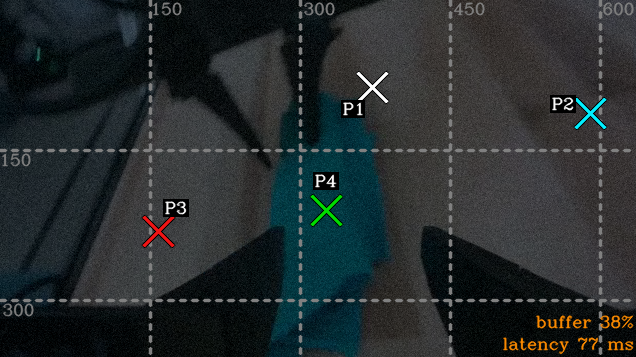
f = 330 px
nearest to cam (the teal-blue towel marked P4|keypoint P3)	The teal-blue towel marked P4
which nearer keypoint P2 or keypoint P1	Keypoint P2
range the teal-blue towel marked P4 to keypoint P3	14.1 cm
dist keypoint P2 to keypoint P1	14.7 cm
